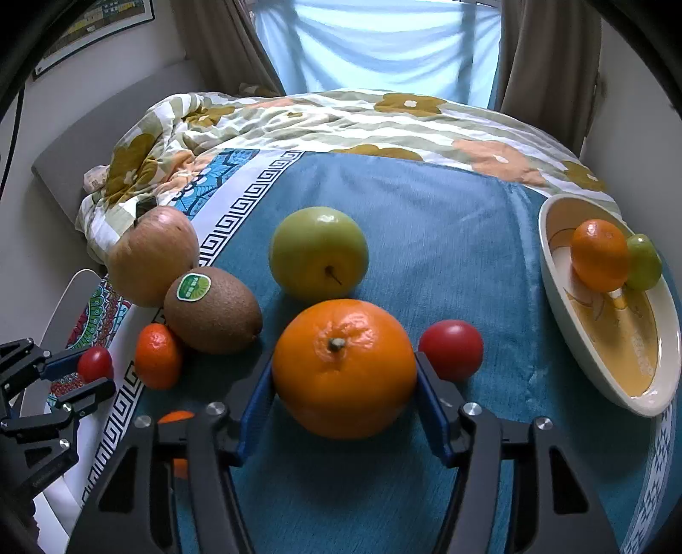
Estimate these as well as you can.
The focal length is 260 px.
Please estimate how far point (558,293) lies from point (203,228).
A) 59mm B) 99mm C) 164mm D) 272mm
D) 272mm
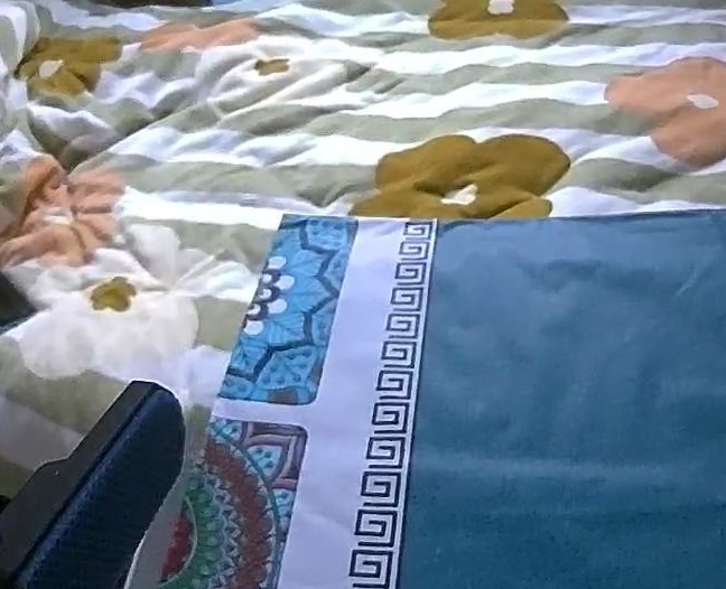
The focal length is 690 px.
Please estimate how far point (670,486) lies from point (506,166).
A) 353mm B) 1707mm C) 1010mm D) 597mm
D) 597mm
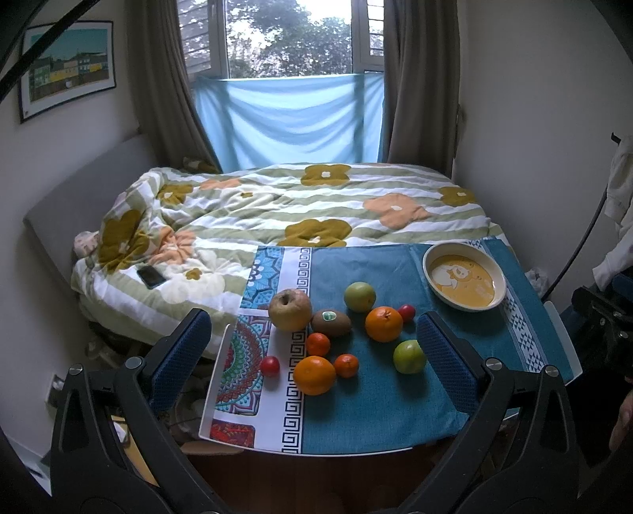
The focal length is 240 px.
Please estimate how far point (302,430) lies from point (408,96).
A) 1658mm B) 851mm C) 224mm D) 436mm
A) 1658mm
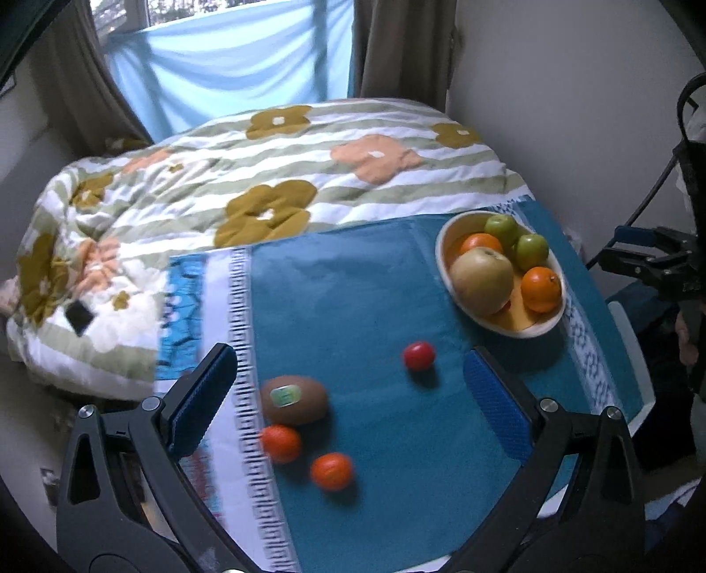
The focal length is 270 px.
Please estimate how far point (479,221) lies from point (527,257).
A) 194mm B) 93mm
B) 93mm
